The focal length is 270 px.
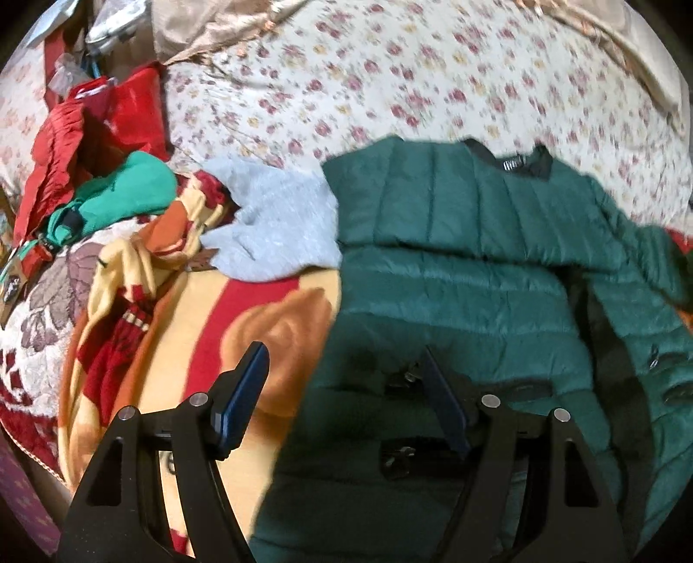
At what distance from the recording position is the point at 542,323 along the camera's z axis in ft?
0.515

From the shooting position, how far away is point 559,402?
0.110 meters

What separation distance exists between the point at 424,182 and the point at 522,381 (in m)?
0.189

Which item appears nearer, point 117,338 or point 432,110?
point 117,338

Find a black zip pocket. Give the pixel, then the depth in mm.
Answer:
(516, 390), 126 mm

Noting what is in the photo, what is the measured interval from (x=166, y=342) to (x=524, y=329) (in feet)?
0.968

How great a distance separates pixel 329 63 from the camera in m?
0.352

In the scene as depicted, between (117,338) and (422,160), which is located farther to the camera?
(422,160)

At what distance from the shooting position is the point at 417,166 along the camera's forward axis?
24.7cm

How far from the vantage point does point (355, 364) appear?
142 millimetres

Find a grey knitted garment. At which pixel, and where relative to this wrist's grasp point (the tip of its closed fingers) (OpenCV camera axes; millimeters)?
(277, 230), offset (-82, -103, 197)

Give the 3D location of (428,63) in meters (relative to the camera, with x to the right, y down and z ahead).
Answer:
(0.141, -0.366, 0.313)

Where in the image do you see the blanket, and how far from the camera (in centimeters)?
(277,329), 20.8 centimeters

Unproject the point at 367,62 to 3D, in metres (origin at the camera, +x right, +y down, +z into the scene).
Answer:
(0.042, -0.375, 0.337)

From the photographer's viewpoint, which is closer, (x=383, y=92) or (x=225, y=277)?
(x=225, y=277)

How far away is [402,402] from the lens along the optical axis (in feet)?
0.420

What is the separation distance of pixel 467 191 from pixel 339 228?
127mm

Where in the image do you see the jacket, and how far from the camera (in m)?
(455,269), 0.201 m

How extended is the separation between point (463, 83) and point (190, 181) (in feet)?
1.541

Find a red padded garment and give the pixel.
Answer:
(61,147)

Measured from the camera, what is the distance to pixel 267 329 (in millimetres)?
209

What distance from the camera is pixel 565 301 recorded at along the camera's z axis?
6.70 inches
